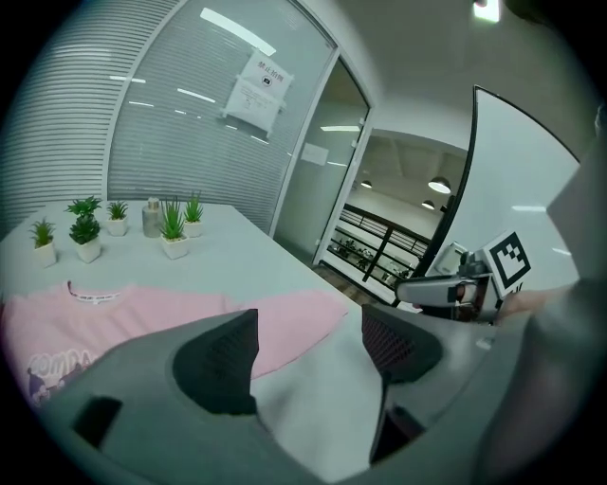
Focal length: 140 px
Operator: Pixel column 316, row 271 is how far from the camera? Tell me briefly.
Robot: I'd say 198 centimeters.
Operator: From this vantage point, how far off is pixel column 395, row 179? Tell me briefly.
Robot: Around 446 centimeters.
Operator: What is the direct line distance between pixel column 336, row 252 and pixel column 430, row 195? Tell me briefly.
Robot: Best guess: 430 centimeters.
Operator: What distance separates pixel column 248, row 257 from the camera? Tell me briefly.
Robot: Looks like 37 centimeters.
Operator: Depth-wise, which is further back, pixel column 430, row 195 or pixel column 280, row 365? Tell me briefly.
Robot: My answer is pixel column 430, row 195.
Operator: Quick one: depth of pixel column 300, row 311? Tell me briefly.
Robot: Pixel column 300, row 311 sits about 26 centimeters away.
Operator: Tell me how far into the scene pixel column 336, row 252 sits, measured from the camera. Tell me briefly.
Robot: Estimated at 238 centimeters.
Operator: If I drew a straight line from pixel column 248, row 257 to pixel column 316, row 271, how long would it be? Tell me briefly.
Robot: Approximately 169 centimeters.
